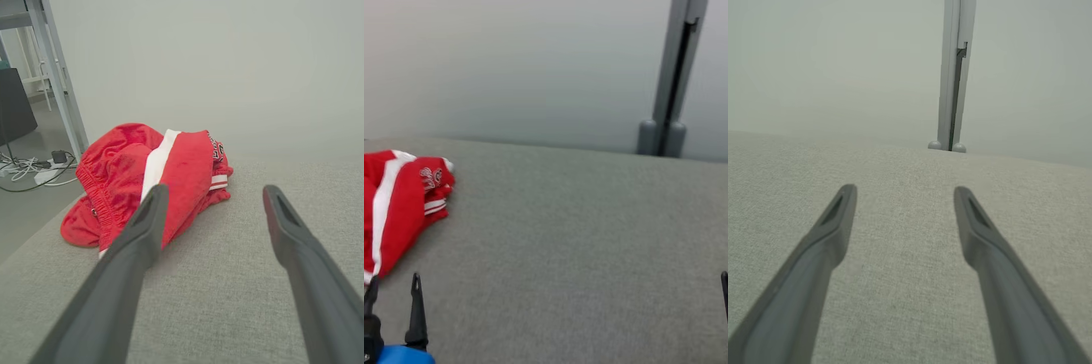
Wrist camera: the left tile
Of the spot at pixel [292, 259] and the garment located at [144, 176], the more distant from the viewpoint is the garment located at [144, 176].
